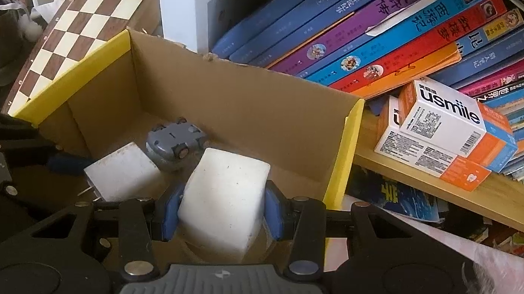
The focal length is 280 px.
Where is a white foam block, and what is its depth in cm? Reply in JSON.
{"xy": [220, 214], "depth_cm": 12.1}
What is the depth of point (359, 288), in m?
0.045
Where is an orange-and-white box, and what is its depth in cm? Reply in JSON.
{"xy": [396, 143], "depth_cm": 23.5}
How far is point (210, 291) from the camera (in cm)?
4.8
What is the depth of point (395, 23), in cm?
21.7
